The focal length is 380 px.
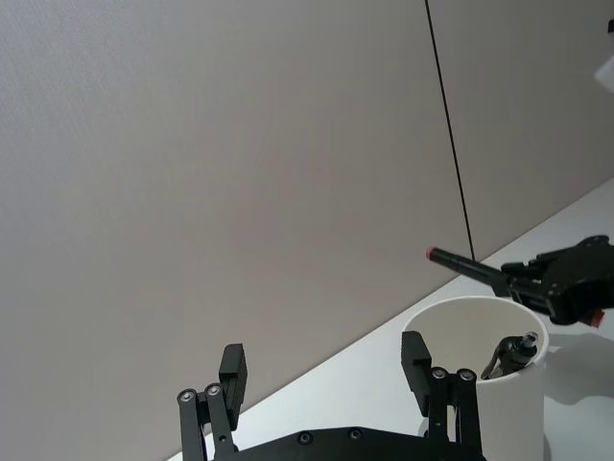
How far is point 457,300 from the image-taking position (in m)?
0.283

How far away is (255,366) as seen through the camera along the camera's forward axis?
400mm

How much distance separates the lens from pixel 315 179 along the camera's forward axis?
1.328ft

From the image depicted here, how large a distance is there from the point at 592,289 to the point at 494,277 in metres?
0.084

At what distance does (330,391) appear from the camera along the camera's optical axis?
0.390m

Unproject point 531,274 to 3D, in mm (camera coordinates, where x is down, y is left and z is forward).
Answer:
(38, -177, 296)

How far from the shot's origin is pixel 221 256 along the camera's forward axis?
368 millimetres

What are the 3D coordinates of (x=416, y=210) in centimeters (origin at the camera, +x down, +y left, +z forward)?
(-1.9, -13.7, 47.9)

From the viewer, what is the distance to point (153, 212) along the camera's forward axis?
33.4cm

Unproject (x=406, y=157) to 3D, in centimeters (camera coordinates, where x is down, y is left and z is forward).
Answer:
(-8.3, -11.9, 46.0)

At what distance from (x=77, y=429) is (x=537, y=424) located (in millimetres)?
364

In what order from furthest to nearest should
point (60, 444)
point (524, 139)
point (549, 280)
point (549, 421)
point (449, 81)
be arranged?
point (524, 139) > point (449, 81) > point (60, 444) > point (549, 421) > point (549, 280)

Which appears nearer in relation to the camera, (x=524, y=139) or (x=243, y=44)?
(x=243, y=44)

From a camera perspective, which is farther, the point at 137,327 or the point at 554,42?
the point at 554,42

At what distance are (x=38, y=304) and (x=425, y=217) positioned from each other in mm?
420

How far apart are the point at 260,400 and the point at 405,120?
35.9 centimetres

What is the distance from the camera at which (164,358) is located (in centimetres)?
35.4

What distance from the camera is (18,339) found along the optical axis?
0.298m

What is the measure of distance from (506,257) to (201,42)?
1.572 ft

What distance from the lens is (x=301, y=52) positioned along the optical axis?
0.378 metres

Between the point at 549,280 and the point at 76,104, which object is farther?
the point at 76,104

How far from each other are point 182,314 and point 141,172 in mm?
136

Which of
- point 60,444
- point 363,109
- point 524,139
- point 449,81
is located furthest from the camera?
point 524,139
